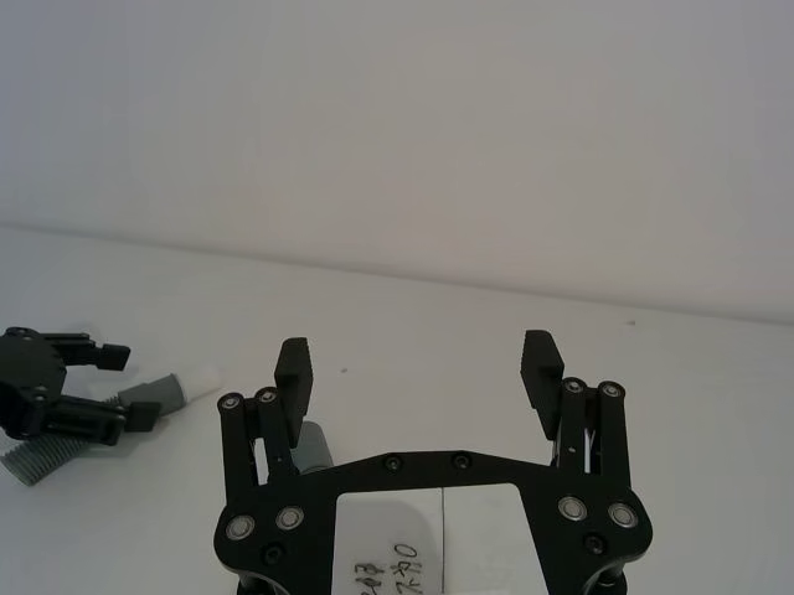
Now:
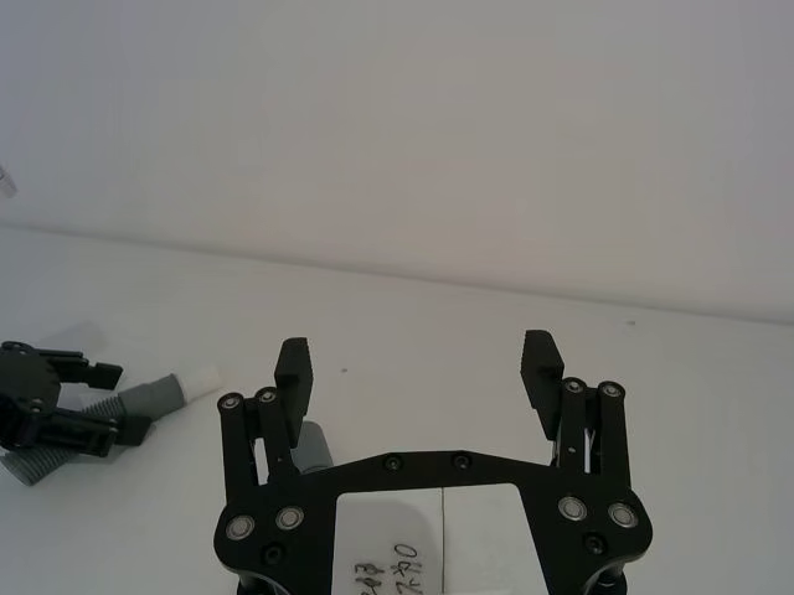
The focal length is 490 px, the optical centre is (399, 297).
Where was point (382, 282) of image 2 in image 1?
[383, 281]
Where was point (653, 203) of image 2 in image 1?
[654, 204]
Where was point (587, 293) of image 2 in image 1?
[588, 293]
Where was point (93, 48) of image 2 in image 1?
[94, 47]
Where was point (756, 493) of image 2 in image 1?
[757, 494]
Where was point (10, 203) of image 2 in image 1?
[10, 202]
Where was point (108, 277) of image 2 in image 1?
[108, 276]
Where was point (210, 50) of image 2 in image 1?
[211, 48]
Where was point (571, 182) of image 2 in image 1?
[572, 182]
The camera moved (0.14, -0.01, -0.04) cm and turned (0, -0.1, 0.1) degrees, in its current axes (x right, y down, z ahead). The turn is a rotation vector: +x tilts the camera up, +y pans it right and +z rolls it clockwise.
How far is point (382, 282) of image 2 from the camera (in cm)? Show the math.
In image 1: (383, 281)
Lens distortion: small
With the camera's turn undone = (383, 281) rotated by (0, 0.1, -0.1) degrees = (384, 281)
Parallax in x = 384 − 382 = 2 px, too small to triangulate
Estimated depth ≈ 48.4 cm
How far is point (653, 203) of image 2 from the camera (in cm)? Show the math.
In image 1: (654, 204)
Lens distortion: small
With the camera's turn undone = (654, 204) rotated by (0, 0.1, -0.1) degrees = (655, 203)
Parallax in x = 655 − 653 = 2 px, too small to triangulate
Estimated depth ≈ 40.6 cm
